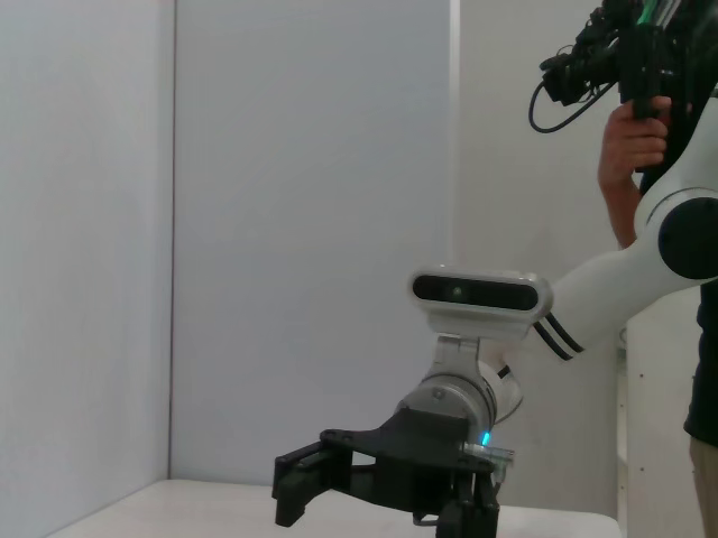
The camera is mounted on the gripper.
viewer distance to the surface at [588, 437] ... 62 inches
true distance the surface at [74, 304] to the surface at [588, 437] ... 49 inches
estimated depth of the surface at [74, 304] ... 29 inches
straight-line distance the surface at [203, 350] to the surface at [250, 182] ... 9 inches
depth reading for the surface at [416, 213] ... 33 inches
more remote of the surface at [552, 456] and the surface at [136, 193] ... the surface at [552, 456]
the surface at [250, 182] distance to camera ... 35 inches
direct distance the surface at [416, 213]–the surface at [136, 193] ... 14 inches
